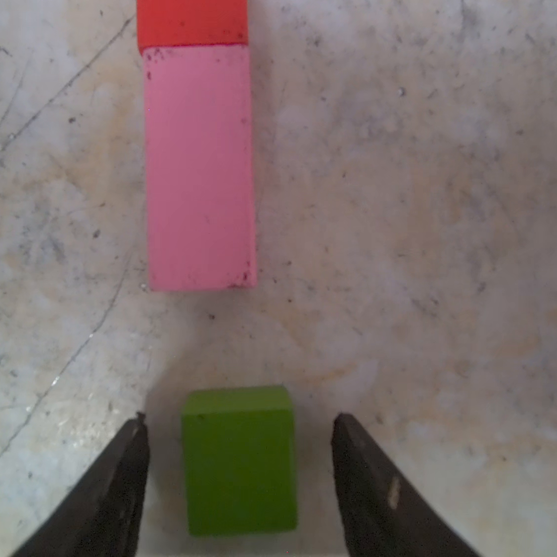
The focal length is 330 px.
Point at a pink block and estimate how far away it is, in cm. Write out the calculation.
Position in the image: (198, 116)
Endpoints: (195, 46), (203, 289)
Size in the image = sqrt((203 - 195)^2 + (289 - 46)^2) = 243 px
Real size: about 6.0 cm
Depth = focal length * real size / size in the image = 330 * 6.0 / 243 = 8.1 cm
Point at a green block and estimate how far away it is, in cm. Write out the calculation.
Position in the image: (234, 424)
Endpoints: (184, 464), (293, 458)
Size in the image = sqrt((293 - 184)^2 + (464 - 458)^2) = 109 px
Real size: about 2.9 cm
Depth = focal length * real size / size in the image = 330 * 2.9 / 109 = 8.8 cm
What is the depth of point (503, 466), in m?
0.101
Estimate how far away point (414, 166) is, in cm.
10.2
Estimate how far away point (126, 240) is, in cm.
10.2
